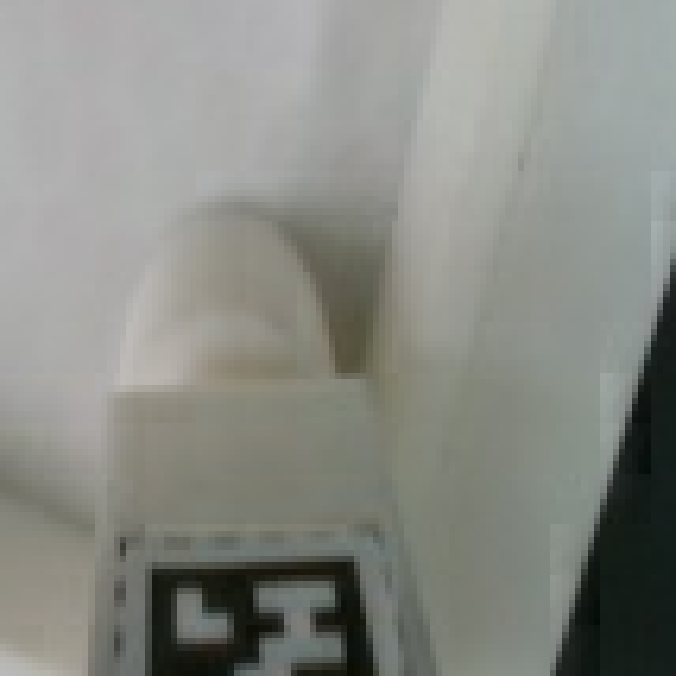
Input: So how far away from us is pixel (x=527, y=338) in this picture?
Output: Approximately 12.7 centimeters.
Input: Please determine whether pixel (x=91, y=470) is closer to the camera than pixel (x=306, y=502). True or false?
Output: False.
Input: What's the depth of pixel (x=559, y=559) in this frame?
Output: Approximately 13.4 centimeters.
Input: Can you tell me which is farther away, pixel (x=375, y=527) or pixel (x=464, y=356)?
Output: Pixel (x=464, y=356).
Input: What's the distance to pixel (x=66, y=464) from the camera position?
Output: Approximately 14.9 centimeters.
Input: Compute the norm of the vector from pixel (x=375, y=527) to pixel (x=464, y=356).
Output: Approximately 3.7 centimeters.
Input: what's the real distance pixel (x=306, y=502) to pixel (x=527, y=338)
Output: Approximately 4.2 centimeters.
